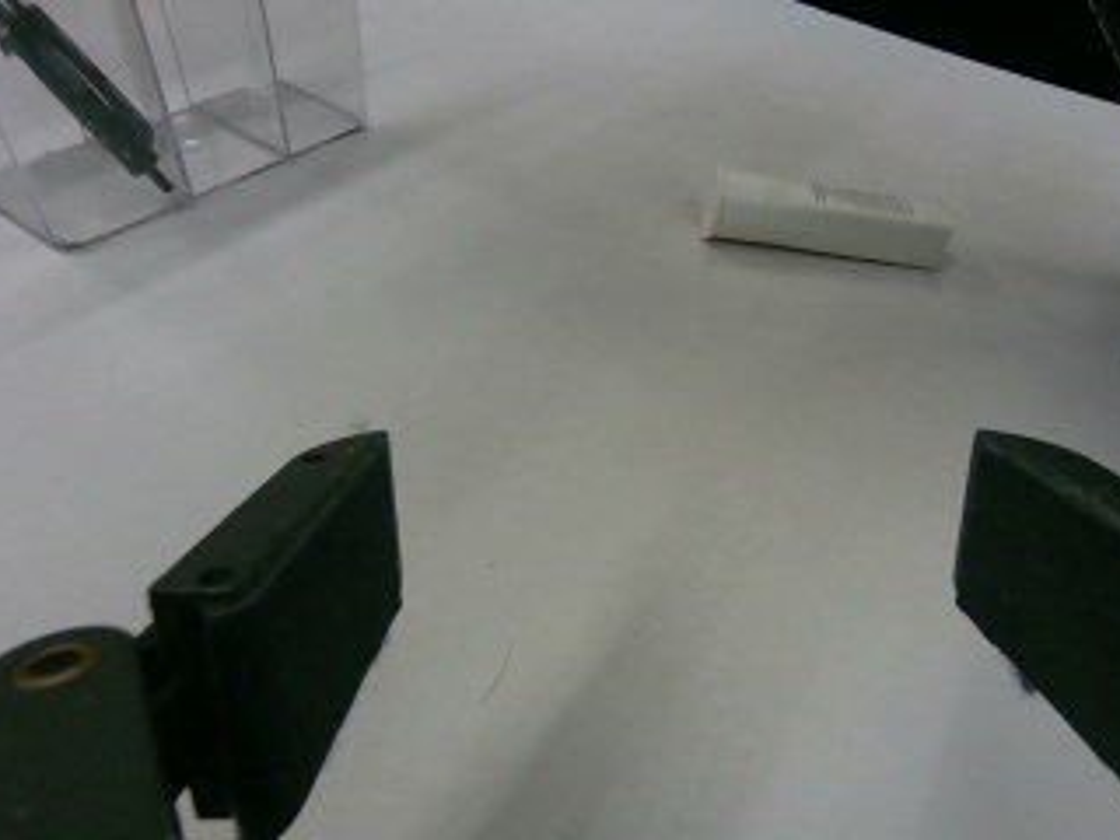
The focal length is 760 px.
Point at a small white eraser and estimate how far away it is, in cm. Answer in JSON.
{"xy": [771, 211], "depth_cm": 26.6}
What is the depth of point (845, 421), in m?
0.22
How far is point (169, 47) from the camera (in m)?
0.23
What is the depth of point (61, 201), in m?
0.22
